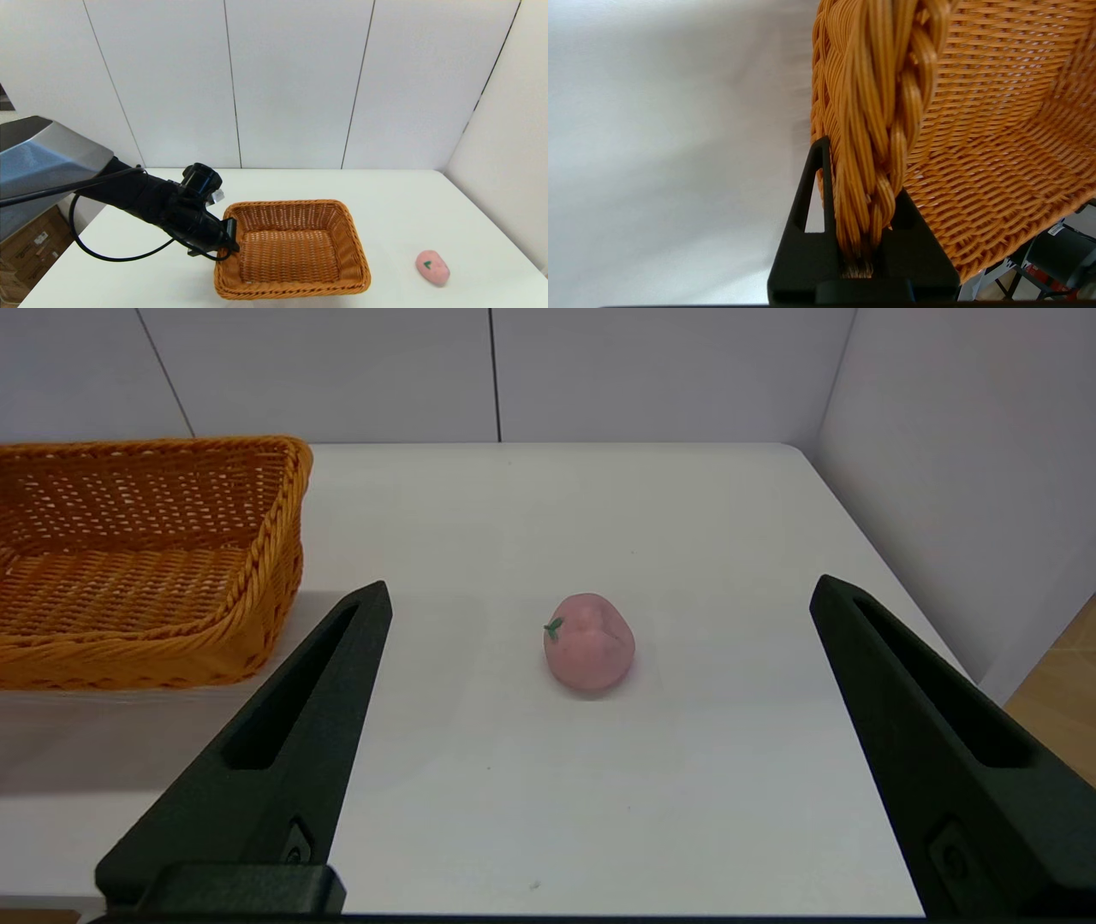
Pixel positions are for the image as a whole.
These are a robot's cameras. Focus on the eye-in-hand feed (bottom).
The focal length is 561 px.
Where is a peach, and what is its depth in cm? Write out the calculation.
Location: (590, 640)
Edges: (552, 618), (628, 676)
Span in pixels = sqrt((628 - 552)^2 + (676 - 618)^2) = 96 px
Physical span ≈ 7.8 cm
Depth = focal length * physical span / span in pixels = 561 * 7.8 / 96 = 45.6 cm
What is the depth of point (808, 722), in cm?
43.7
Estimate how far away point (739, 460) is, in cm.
77.8
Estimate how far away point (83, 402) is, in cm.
78.7
